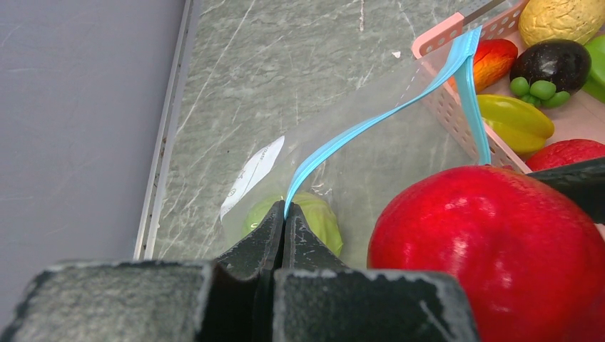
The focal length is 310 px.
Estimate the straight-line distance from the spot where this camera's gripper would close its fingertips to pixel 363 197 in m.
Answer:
0.227

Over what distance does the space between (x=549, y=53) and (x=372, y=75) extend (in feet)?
0.615

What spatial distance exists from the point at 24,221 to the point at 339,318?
41.5 cm

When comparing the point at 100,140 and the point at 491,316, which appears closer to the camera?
the point at 491,316

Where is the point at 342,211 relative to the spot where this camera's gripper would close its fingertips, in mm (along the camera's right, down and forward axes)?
(54, 28, 213)

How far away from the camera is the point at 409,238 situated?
97 millimetres

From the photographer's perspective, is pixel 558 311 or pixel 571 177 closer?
pixel 558 311

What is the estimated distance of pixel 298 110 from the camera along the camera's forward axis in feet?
1.381

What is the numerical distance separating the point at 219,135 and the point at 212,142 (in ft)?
0.045

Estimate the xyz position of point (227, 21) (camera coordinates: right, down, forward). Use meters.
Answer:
(-0.124, -0.254, 0.510)

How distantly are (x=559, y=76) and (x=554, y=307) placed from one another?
1.032 feet

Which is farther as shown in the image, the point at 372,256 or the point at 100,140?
the point at 100,140

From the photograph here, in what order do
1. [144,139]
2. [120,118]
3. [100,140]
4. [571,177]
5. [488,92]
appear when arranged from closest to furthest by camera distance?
[571,177] < [488,92] < [100,140] < [120,118] < [144,139]

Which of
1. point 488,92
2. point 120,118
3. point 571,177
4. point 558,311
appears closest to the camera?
point 558,311

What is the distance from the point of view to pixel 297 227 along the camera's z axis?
0.107m

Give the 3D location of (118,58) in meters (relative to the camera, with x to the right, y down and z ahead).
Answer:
(-0.267, -0.167, 0.445)

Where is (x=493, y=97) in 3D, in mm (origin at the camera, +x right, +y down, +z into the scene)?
(192, -76, 306)

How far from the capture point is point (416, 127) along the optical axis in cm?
37.3

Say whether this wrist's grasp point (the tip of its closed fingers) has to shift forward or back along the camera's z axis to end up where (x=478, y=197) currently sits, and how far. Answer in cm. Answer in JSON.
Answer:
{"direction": "back", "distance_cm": 5.7}

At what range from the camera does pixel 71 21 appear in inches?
14.88

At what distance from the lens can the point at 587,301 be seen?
75 millimetres

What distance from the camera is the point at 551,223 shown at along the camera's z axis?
3.18 inches

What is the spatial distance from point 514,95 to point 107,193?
0.523 metres

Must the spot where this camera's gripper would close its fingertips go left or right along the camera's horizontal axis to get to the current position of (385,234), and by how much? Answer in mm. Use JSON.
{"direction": "right", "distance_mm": 35}

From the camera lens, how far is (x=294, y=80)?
17.27 inches

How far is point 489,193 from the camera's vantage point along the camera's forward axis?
9.2cm

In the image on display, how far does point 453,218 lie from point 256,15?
503 mm
